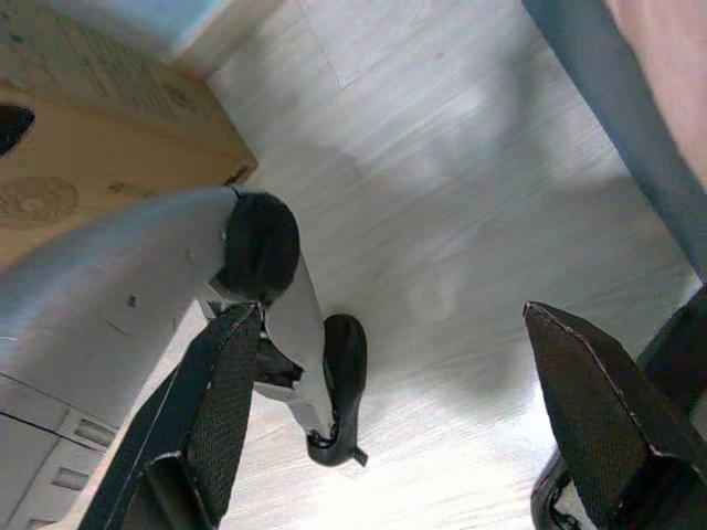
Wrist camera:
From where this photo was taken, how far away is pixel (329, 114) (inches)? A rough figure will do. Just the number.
24
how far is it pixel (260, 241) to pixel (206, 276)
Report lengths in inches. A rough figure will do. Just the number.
2
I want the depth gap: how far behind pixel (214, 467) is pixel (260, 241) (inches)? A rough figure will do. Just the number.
9
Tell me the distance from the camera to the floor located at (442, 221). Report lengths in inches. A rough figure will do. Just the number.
22
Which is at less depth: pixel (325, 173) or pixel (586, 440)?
pixel (586, 440)
